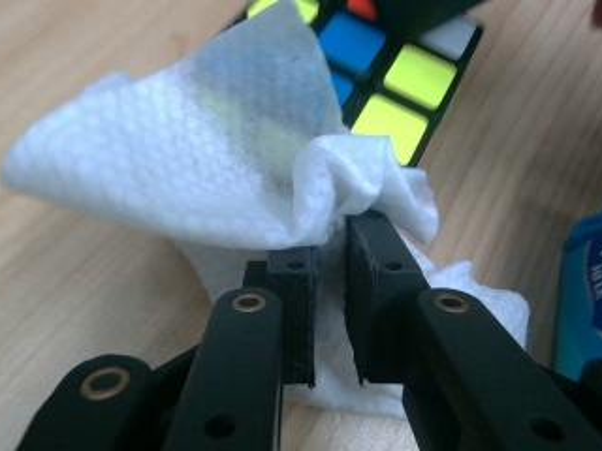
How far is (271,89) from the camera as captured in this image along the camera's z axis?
0.248 feet

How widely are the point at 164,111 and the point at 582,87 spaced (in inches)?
7.47

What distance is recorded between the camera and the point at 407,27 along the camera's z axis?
0.318 ft

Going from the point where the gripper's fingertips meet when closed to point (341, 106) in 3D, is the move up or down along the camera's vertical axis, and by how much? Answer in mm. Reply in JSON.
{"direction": "up", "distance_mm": 35}

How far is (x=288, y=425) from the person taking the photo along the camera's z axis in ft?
0.38

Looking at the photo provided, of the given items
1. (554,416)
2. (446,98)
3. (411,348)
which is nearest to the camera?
(554,416)

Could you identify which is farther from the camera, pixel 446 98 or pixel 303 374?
pixel 446 98

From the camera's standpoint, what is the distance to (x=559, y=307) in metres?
0.14

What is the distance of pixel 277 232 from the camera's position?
0.07 meters

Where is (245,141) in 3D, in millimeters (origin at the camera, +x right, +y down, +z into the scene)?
(-10, -16, 76)

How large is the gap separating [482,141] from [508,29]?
6.9 cm

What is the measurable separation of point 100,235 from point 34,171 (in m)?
0.07

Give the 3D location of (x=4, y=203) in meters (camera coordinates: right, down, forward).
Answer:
(-0.099, -0.007, 0.132)

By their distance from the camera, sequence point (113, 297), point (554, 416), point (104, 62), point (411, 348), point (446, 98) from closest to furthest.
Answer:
point (554, 416), point (411, 348), point (446, 98), point (113, 297), point (104, 62)

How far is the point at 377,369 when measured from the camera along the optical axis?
66mm

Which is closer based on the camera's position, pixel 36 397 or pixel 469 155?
pixel 36 397

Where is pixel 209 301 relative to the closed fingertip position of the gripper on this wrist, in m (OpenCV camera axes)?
(-0.035, 0.016, 0.014)

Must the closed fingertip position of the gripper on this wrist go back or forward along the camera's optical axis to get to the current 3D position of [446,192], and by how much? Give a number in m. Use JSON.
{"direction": "forward", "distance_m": 0.040}

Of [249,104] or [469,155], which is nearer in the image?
[249,104]

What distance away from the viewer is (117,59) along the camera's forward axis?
0.16 meters

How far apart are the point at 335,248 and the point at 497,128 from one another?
121 millimetres

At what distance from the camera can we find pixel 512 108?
0.17 meters

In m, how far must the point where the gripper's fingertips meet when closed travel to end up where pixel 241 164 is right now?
0.05

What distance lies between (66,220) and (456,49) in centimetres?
12.7

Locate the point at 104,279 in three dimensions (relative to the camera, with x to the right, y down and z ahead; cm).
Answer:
(-6.2, 1.7, 12.6)

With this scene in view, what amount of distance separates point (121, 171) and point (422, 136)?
6.4cm

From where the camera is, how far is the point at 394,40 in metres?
0.10
